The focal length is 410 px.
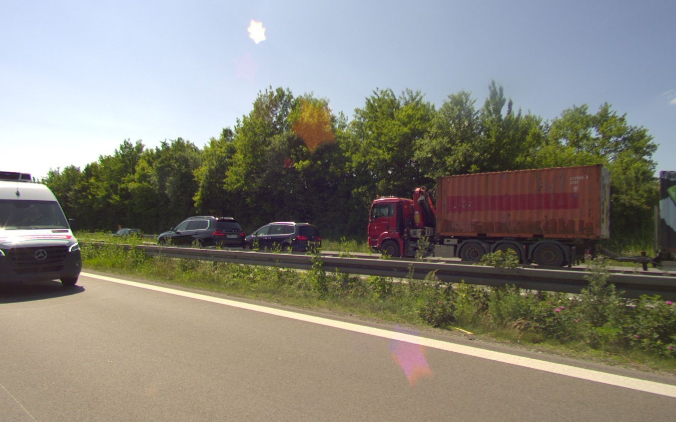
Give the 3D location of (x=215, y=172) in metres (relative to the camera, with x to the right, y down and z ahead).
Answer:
(-14.05, -4.29, 45.98)

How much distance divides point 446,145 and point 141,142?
5359 centimetres

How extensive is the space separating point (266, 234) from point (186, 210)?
37099mm

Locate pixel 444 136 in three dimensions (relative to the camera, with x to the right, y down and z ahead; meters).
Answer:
(7.89, -5.39, 31.27)

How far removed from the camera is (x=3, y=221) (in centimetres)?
1164

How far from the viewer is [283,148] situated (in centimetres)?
4061

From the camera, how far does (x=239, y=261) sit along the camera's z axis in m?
10.1

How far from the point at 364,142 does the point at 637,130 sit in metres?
20.7

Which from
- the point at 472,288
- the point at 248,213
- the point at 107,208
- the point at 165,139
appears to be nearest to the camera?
the point at 472,288

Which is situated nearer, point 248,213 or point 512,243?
point 512,243

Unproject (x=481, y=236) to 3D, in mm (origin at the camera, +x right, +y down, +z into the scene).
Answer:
(5963, 1064, 17606)

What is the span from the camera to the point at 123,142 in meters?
63.7

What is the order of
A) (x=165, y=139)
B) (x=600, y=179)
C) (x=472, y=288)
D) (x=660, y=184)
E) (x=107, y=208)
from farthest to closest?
(x=107, y=208) → (x=165, y=139) → (x=600, y=179) → (x=660, y=184) → (x=472, y=288)

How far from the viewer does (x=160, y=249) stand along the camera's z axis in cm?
1228

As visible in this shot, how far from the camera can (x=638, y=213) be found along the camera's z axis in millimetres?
14252

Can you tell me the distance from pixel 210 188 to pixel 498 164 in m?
31.0

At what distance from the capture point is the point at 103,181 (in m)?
63.0

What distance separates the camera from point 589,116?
34.2m

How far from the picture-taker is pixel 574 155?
31063 millimetres

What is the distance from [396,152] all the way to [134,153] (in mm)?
46893

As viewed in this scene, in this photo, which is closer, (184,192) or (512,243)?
(512,243)

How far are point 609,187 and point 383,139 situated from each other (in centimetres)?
1999

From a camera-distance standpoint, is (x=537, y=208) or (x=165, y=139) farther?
(x=165, y=139)
